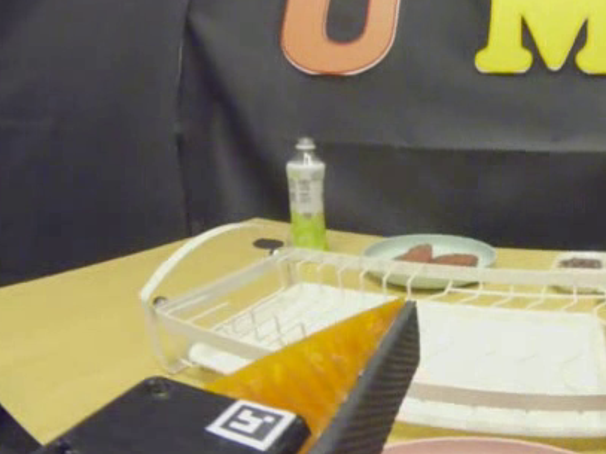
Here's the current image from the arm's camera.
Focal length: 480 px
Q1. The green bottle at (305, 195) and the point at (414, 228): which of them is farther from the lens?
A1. the point at (414, 228)

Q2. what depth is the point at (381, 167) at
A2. 95.0 centimetres

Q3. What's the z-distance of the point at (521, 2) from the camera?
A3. 75.7 centimetres

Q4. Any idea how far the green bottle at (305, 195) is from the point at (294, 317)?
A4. 25.7 centimetres

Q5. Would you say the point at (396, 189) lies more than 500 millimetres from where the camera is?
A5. yes

